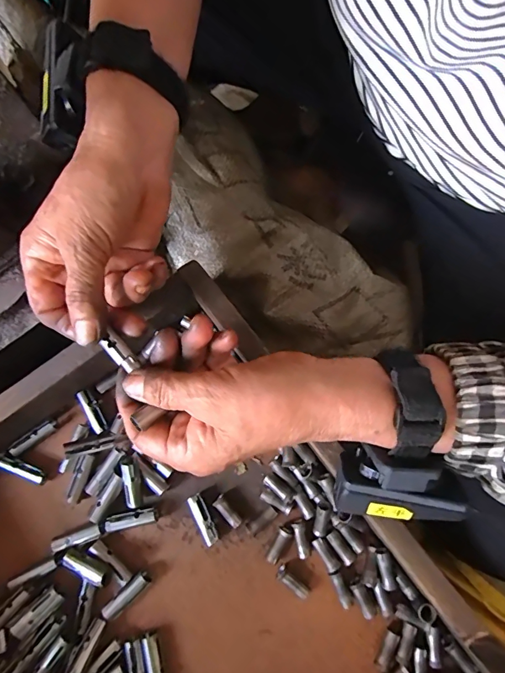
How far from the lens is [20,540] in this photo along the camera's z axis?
0.315 meters

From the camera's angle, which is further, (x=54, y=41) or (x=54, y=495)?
(x=54, y=495)

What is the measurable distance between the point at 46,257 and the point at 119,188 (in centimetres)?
6.2

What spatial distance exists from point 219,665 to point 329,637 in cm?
8.2

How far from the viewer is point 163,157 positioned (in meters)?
0.260

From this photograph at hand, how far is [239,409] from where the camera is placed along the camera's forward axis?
0.213 meters

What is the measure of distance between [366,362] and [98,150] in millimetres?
192

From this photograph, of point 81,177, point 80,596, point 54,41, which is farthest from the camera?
point 80,596

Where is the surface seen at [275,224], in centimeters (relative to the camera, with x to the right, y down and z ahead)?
(1.9, -9.4, 35.3)

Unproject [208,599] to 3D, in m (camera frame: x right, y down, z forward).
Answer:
(-0.032, 0.194, 0.309)

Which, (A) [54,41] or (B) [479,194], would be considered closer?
(A) [54,41]

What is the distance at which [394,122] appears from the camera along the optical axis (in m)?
0.322

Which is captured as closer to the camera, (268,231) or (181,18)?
(181,18)

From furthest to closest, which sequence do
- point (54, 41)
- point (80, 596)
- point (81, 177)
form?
point (80, 596)
point (54, 41)
point (81, 177)

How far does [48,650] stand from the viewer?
284 mm

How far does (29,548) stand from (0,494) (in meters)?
0.047

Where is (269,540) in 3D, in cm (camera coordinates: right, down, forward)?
(1.3, 15.2, 31.3)

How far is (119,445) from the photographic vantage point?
330mm

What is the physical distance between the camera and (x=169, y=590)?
30.9 centimetres

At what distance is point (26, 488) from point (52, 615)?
9.1cm

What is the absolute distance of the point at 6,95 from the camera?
341 millimetres

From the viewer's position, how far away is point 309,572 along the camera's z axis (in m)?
0.312

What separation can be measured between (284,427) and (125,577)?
18.7cm
